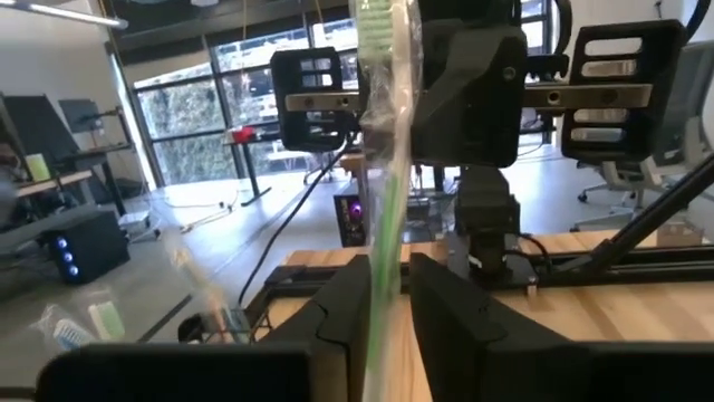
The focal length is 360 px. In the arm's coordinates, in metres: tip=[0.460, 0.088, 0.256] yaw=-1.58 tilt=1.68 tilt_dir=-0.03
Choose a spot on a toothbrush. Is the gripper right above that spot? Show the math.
Toothbrush: at (386, 223)
Going straight down, the gripper lands at: (392, 267)
Error right in the picture ≈ 0.000 m
Error up in the picture ≈ 0.002 m
Picture right, in the arm's axes = (cos(yaw), sin(yaw)) = (cos(-1.58), sin(-1.58)) = (-0.009, -1.000)
Picture up, in the arm's axes = (-sin(yaw), cos(yaw)) = (1.000, -0.009)
Move = error right × picture right + error up × picture up = 0.000 × (-0.009, -1.000) + 0.002 × (1.000, -0.009) = (0.002, 0.000) m
Goal = tip + move = (0.460, 0.088) + (0.002, 0.000) = (0.462, 0.088) m
Length of the move = √(0.002² + 0.000²) = 0.002 m
Lined up (within 0.02 m)? 0.002 < 0.02, so yes
